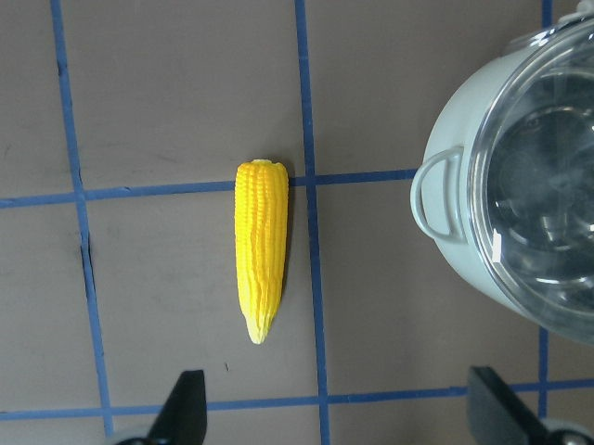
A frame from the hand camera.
From where this photo was taken, how far away is the spot at [500, 68]? I need it in mm. Just the number.

324

Find the distance between the spot at [574, 426] and the camera. I need it in mm. Just the number.

468

Any idea how far the spot at [158, 294] is from the spot at [500, 68]? I need it in mm. Just the number.

382

Distance between the spot at [443, 422] and the spot at [394, 379] please
I need it in mm. Just the number.

74

